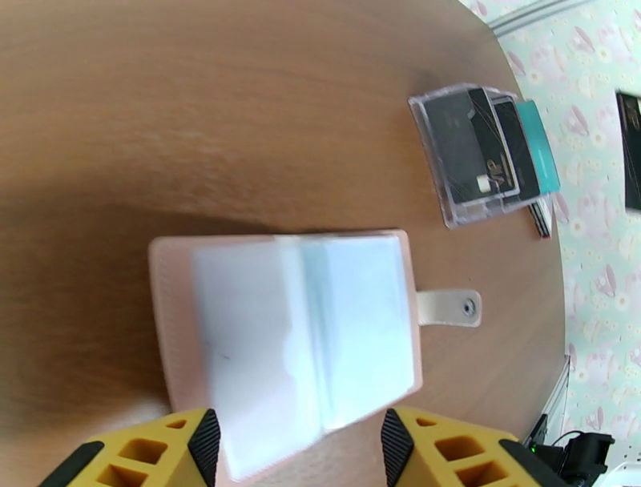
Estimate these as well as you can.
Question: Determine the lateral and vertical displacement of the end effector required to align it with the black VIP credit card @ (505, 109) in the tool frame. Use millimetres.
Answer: 164 millimetres to the right, 87 millimetres up.

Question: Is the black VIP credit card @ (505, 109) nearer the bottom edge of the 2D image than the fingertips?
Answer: No.

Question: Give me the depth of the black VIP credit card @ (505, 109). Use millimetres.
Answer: 223 millimetres.

